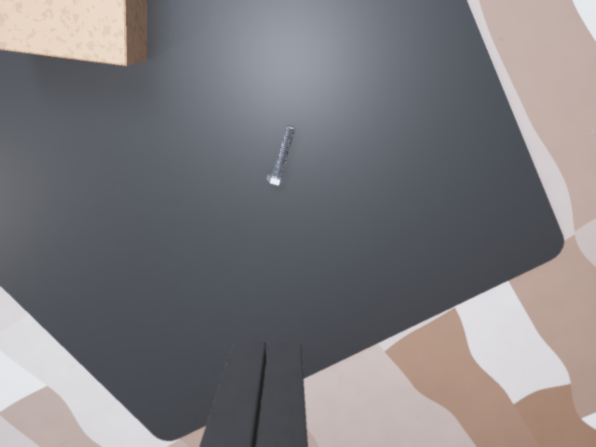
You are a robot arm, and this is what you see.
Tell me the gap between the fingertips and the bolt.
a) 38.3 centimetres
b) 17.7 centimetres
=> b
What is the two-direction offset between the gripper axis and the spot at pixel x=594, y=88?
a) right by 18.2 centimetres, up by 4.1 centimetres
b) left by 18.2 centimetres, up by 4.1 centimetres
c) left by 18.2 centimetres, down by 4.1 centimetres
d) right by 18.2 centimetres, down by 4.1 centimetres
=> a
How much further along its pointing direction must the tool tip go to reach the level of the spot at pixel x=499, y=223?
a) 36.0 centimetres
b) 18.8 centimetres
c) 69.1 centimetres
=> b
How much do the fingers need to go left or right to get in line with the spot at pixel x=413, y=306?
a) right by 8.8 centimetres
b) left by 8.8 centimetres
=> a
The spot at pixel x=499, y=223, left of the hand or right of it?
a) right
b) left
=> a
